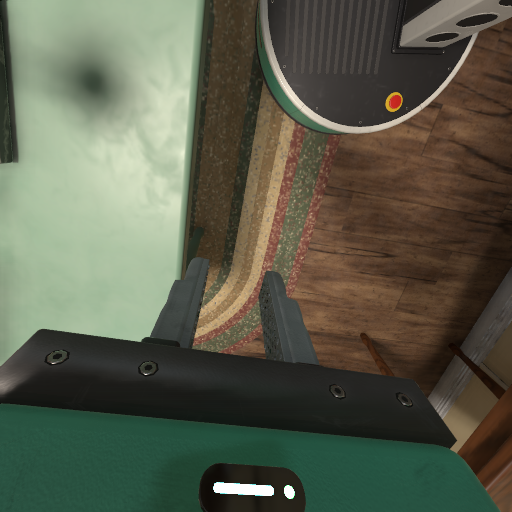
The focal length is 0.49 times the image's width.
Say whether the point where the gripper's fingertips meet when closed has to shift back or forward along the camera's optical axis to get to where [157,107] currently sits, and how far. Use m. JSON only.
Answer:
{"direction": "forward", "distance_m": 0.089}

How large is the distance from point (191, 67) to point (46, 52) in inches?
4.92

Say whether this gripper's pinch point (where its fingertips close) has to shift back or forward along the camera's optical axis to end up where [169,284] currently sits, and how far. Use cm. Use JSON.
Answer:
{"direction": "forward", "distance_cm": 16.8}

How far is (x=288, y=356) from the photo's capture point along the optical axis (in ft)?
0.33

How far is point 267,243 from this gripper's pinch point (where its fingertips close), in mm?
1018

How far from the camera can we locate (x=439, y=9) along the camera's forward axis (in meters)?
0.54

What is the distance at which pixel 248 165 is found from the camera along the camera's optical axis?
103.7 centimetres

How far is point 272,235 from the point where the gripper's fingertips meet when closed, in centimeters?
100.5

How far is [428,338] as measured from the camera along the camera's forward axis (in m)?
1.47

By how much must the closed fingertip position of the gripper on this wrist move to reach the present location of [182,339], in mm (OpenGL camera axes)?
(-13, -16, 69)

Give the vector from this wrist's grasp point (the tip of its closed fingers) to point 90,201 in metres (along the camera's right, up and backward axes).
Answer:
(-0.166, 0.073, -0.121)

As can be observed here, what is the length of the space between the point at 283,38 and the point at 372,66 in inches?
9.69

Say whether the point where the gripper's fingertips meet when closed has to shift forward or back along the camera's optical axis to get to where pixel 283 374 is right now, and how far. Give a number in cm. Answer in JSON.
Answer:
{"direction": "back", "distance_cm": 9.0}

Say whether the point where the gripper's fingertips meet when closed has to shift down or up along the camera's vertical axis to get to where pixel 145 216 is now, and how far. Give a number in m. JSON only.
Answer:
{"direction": "up", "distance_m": 0.058}

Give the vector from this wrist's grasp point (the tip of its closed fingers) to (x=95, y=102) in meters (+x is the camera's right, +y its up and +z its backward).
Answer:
(-0.138, 0.158, -0.085)

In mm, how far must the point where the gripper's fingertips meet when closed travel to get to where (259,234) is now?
1000

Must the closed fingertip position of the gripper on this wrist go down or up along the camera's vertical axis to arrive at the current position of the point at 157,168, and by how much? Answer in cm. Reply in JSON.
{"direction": "up", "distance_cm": 10.5}

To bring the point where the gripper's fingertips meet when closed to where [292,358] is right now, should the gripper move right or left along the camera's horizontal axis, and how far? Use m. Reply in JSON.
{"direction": "right", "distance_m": 0.027}

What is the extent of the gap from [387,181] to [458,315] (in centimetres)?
88.7

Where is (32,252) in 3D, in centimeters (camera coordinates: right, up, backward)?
(-25.8, 0.4, -30.4)
